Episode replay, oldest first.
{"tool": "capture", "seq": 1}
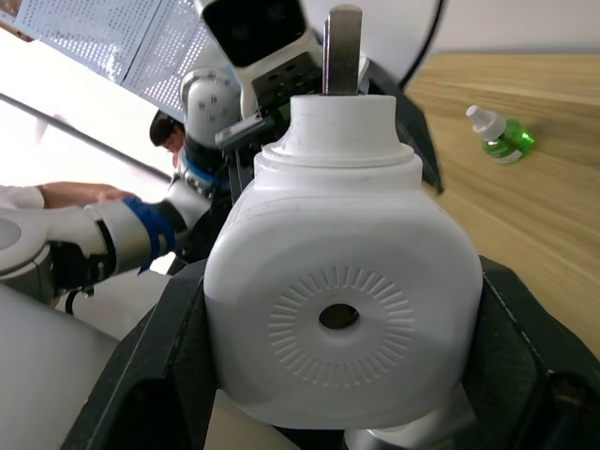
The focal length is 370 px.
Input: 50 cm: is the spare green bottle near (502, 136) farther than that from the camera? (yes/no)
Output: No
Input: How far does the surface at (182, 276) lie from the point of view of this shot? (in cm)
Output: 8.2 cm
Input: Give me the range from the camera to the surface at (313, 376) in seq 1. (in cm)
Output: 8.0 cm
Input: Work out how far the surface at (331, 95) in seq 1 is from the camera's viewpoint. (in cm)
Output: 7.6 cm
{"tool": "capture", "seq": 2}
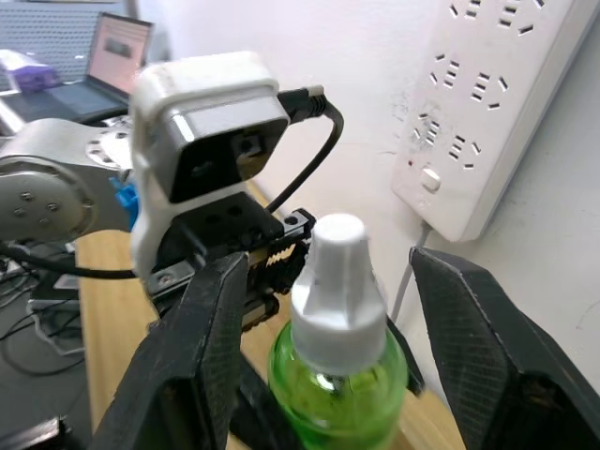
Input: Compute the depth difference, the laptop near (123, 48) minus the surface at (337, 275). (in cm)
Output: 75.5 cm
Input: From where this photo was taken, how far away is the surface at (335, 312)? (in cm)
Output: 9.8 cm
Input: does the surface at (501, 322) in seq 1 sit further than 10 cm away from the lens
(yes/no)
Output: No
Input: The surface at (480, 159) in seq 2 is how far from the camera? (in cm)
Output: 22.8 cm
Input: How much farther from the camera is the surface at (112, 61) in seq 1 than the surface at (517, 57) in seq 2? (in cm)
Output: 95.5 cm
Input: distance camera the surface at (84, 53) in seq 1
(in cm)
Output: 112.1 cm
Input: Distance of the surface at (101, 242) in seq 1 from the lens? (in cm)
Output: 28.6 cm
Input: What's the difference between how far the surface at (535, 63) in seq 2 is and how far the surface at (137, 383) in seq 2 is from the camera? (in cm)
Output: 12.9 cm
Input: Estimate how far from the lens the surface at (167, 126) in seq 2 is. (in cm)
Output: 10.7 cm
